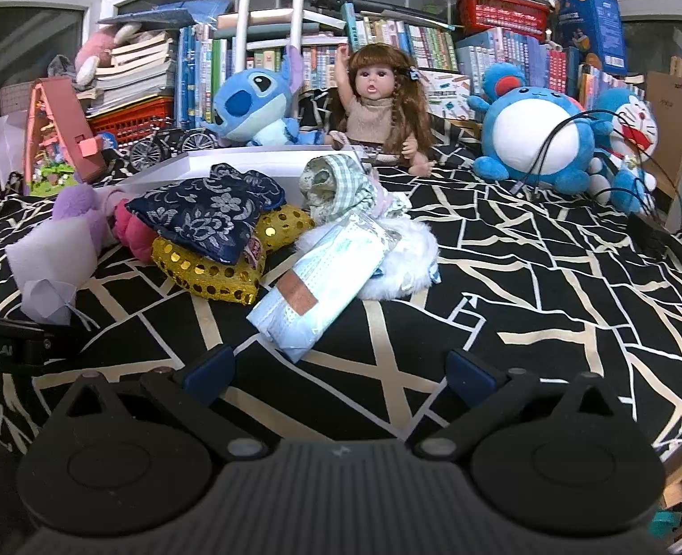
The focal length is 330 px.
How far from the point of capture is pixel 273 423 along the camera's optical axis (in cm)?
12.7

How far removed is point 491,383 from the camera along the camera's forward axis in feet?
0.32

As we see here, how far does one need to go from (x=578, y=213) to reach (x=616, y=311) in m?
0.26

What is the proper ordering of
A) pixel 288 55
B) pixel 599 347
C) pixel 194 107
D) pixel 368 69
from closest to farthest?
pixel 599 347
pixel 368 69
pixel 288 55
pixel 194 107

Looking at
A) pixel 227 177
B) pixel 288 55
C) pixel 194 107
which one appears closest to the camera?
pixel 227 177

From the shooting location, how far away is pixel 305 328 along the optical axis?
0.16 metres

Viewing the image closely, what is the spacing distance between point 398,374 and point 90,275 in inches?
9.55

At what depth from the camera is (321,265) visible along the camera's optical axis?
174 mm

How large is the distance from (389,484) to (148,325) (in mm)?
174

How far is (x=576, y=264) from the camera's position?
0.25 m

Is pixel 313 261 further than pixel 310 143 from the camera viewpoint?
No

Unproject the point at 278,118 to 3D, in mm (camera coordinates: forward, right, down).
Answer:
(514, -107, -269)

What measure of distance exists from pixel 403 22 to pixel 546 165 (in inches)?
16.91

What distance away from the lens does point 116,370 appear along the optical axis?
141 mm

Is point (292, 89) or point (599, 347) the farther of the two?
point (292, 89)

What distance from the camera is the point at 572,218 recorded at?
14.33 inches

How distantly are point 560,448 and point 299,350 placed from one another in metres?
0.12

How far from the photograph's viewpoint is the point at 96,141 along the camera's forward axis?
0.48m

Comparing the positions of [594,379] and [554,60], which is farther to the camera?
[554,60]

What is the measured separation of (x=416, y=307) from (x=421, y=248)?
0.119ft

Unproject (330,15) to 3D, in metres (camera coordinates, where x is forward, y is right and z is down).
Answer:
(0.577, -0.024, -0.585)

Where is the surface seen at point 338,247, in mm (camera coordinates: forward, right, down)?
(176, -1, -16)

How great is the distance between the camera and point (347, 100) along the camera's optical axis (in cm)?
52.2
